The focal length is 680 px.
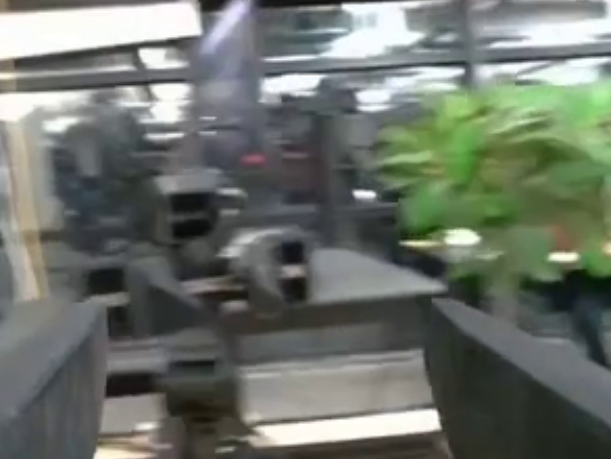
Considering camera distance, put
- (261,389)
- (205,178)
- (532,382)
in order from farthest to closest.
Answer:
(261,389) > (205,178) > (532,382)

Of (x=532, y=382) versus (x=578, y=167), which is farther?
(x=578, y=167)

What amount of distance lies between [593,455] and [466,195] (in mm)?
519

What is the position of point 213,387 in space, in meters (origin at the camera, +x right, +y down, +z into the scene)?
(-0.101, 0.170, 0.732)

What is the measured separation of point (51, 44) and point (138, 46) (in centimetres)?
45.5

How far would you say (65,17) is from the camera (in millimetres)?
3317

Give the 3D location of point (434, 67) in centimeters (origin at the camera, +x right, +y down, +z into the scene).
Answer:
(66.7, -85.7, 367.7)

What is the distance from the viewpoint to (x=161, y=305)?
485mm

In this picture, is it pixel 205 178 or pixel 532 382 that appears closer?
pixel 532 382

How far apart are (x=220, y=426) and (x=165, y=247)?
31.5 centimetres

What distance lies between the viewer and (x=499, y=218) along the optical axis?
57.5 centimetres

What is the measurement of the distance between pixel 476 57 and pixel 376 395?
1.83 meters

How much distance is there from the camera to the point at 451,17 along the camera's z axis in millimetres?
3642

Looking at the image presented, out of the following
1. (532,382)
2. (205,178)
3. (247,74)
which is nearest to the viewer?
(532,382)

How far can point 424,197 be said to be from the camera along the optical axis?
0.61 metres

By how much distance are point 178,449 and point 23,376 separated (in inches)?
29.74

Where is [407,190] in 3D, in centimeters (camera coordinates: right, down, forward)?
(8.9, -3.5, 62.7)

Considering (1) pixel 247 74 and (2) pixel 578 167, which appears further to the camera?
(1) pixel 247 74

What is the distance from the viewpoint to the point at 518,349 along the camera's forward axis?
3.55 inches

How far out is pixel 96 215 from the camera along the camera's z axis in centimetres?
351.6

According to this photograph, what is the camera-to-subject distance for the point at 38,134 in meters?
3.40

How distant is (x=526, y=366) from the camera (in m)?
0.09

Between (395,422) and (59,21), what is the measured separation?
305.9cm
